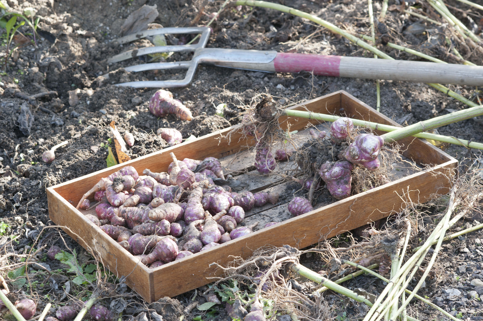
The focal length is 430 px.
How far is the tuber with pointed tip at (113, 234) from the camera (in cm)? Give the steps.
Endpoints: (105, 224), (127, 240)
Actual size ~ 15.7 cm
Size in the image = sqrt((127 - 105)**2 + (240 - 224)**2) = 27 px
Distance = focal length * actual size / size in the image = 430 * 15.7 / 27 = 250.0 cm
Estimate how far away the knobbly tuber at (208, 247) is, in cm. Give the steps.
Endpoints: (200, 250), (219, 243)
Actual size ~ 11.0 cm
Size in the image = sqrt((219 - 200)**2 + (250 - 243)**2) = 20 px
Distance = focal length * actual size / size in the image = 430 * 11.0 / 20 = 236.5 cm
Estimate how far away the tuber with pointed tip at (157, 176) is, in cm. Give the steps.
Endpoints: (142, 171), (169, 180)
Actual size ~ 19.2 cm
Size in the image = sqrt((169 - 142)**2 + (180 - 171)**2) = 28 px
Distance = focal length * actual size / size in the image = 430 * 19.2 / 28 = 294.9 cm
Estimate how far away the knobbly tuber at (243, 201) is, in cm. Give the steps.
Endpoints: (232, 197), (254, 197)
Actual size ~ 14.1 cm
Size in the image = 254 - 232 = 22 px
Distance = focal length * actual size / size in the image = 430 * 14.1 / 22 = 275.6 cm
